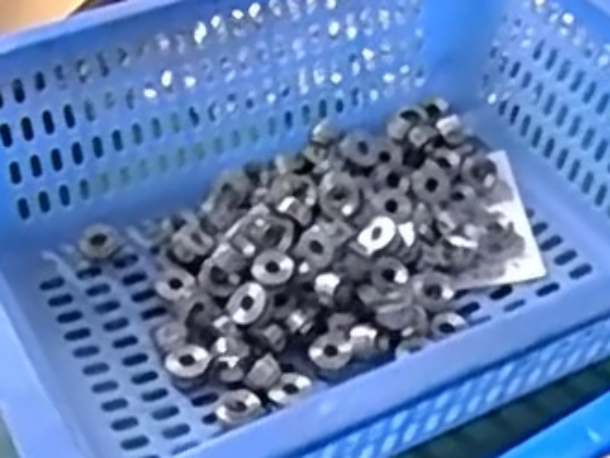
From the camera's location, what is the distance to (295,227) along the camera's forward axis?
60.2 centimetres

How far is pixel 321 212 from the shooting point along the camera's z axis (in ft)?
1.996

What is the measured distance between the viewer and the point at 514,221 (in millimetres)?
646

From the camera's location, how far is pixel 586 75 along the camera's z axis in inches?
25.04

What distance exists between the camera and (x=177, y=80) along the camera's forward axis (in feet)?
2.053

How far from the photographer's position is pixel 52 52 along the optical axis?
1.931ft

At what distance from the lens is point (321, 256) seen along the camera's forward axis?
0.593 metres

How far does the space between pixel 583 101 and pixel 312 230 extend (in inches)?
6.57

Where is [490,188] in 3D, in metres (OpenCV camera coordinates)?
(0.100, -0.022, 0.657)

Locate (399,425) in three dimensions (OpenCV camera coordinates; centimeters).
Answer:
(3.9, 8.2, 51.3)

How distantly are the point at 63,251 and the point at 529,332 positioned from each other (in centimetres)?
27.2

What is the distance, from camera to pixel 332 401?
0.430 m

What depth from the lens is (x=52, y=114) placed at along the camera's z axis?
600 mm

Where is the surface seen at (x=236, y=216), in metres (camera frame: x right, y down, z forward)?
(-0.036, -0.007, 0.626)
